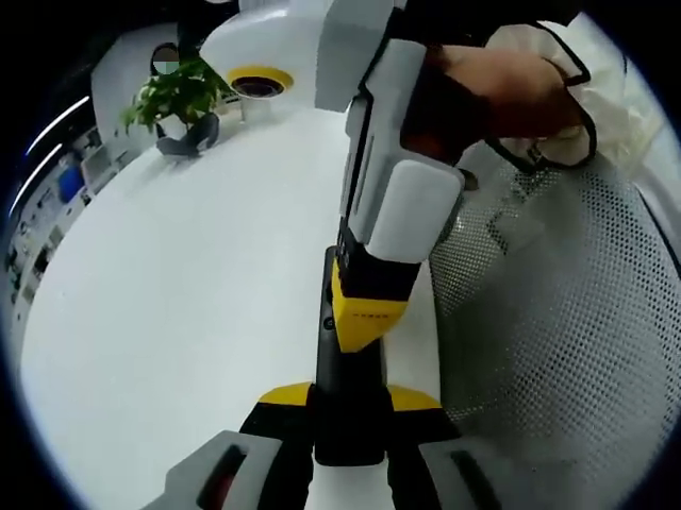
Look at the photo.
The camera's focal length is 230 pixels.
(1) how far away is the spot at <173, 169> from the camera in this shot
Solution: 350 millimetres
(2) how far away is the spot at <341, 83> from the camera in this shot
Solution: 75 millimetres
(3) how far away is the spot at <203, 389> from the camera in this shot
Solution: 114 millimetres
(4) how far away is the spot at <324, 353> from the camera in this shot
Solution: 115 millimetres
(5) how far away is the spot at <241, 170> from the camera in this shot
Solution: 301 millimetres
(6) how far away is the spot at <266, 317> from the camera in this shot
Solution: 152 millimetres
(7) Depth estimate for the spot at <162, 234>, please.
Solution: 209 millimetres
